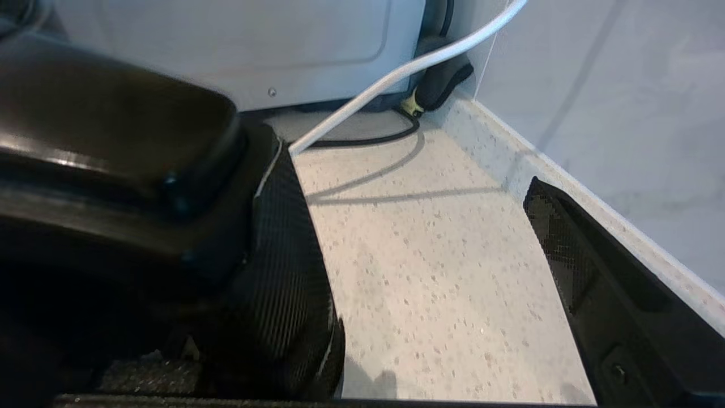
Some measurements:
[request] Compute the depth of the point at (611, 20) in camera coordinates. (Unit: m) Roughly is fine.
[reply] around 0.25 m
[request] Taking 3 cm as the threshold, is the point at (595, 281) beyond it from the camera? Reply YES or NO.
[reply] YES
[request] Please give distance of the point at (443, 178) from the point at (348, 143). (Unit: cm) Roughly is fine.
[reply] around 10 cm
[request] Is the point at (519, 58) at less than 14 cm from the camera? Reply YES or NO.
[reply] NO
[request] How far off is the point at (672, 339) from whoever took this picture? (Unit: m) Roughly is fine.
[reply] around 0.06 m
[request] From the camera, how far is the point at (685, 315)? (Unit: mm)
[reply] around 66 mm
